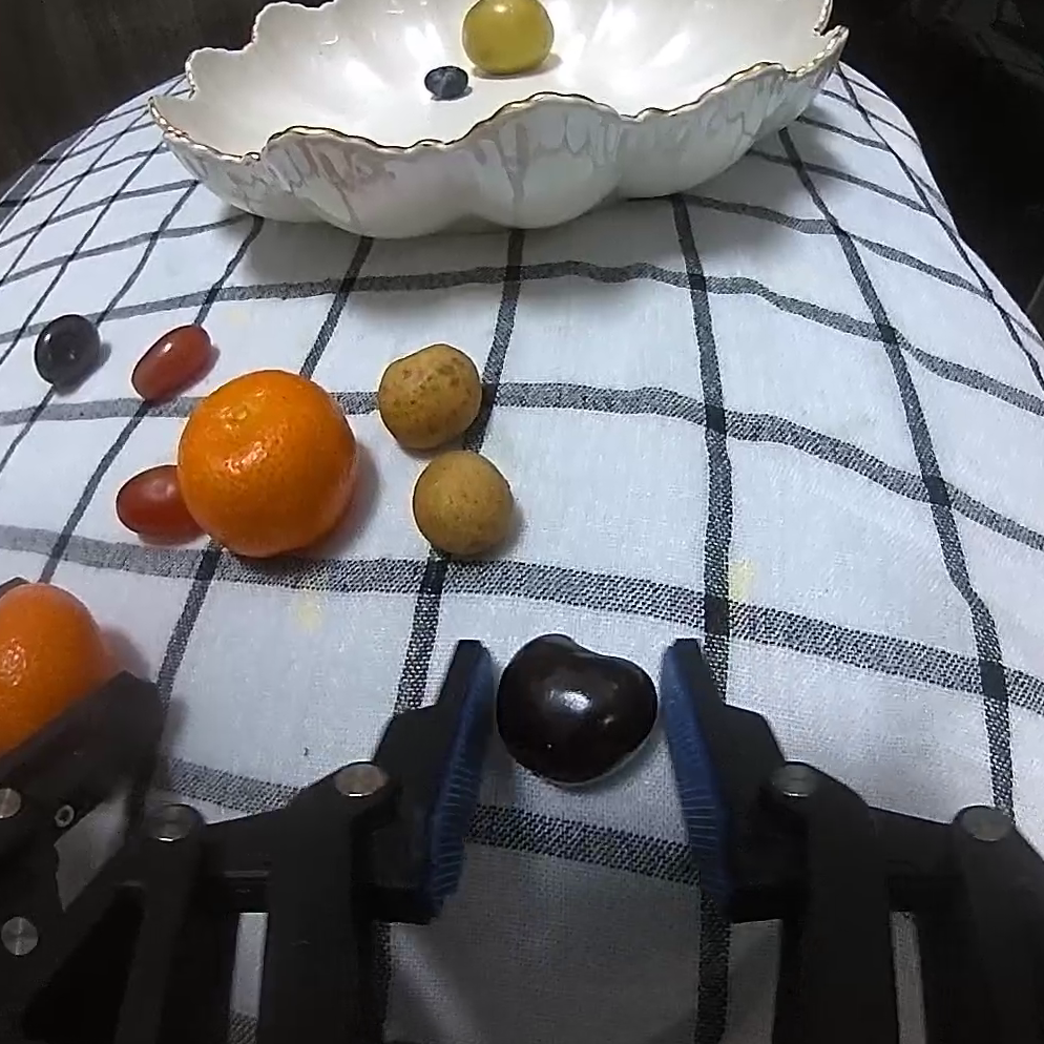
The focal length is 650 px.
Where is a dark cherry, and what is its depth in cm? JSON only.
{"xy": [575, 711], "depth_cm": 10.6}
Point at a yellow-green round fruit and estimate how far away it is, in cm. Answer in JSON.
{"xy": [504, 28], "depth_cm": 26.6}
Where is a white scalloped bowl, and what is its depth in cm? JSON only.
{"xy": [680, 61], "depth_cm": 27.6}
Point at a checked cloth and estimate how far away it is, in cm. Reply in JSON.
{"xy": [773, 426], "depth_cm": 16.1}
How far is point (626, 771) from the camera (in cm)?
11.8
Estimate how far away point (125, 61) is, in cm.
46.6
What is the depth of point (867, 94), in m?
0.29
